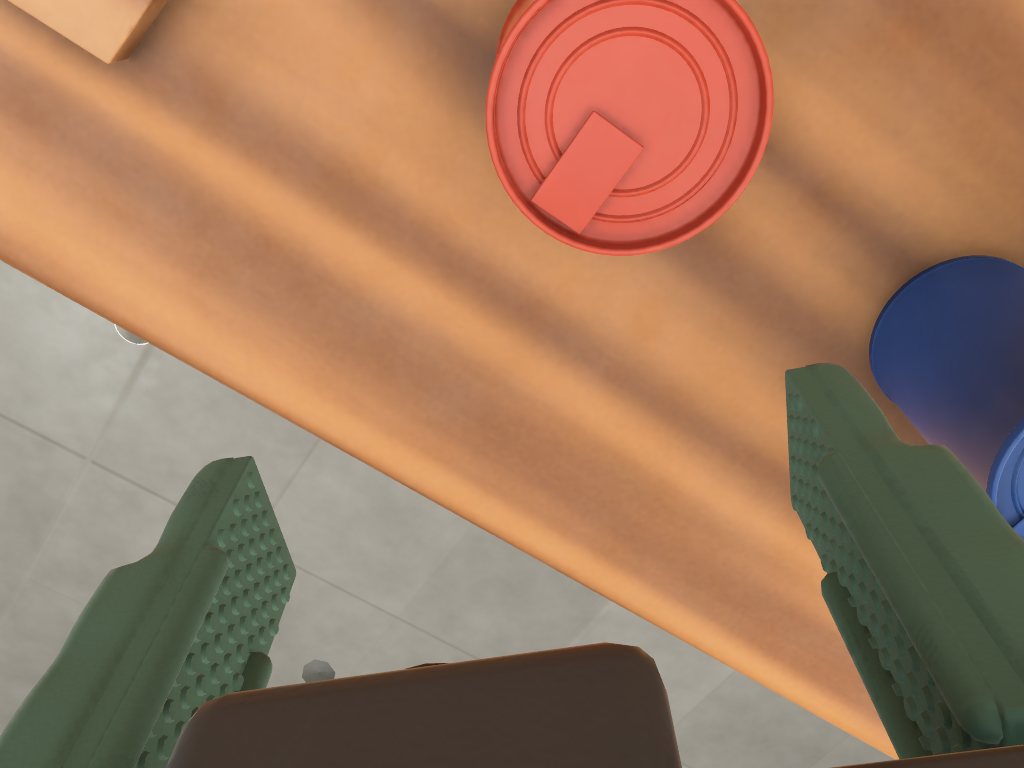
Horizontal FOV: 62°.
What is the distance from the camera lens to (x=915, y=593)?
0.096 meters

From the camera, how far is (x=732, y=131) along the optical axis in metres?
0.187

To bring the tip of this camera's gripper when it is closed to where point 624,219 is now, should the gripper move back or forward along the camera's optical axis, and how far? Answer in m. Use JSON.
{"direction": "forward", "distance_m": 0.039}

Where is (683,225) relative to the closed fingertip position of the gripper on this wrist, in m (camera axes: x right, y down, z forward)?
(0.037, -0.054, 0.040)

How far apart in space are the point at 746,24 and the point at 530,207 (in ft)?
0.191

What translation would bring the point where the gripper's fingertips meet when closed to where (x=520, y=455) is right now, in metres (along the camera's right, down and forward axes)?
(0.001, 0.010, 0.169)

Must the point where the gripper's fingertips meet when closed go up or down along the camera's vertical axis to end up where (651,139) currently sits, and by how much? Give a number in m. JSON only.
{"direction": "up", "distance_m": 0.071}

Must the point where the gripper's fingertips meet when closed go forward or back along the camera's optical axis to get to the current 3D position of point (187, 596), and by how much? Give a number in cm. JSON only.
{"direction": "back", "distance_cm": 3.6}

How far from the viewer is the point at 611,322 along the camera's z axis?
0.989ft

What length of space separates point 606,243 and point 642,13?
0.162 ft

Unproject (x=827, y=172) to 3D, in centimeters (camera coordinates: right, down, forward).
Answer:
(10.2, -6.9, 27.7)

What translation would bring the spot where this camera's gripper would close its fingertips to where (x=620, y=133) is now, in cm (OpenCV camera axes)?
(2.1, -7.2, 2.9)

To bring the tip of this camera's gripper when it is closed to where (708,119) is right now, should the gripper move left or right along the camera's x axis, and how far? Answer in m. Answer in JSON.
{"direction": "right", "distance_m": 0.040}

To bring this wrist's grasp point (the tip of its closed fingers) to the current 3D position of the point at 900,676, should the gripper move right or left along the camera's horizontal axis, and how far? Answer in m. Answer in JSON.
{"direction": "right", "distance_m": 0.047}

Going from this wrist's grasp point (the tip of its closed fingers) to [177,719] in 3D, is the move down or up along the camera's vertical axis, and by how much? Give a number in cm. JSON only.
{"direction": "down", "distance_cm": 2.8}

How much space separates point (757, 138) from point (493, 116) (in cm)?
5.8

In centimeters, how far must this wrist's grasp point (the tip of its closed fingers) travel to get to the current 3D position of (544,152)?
7.6

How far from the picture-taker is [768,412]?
317 millimetres

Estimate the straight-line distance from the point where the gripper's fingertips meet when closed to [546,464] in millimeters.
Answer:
172

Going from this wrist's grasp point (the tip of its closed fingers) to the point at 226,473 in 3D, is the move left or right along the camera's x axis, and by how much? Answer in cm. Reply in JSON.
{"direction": "left", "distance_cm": 5.3}
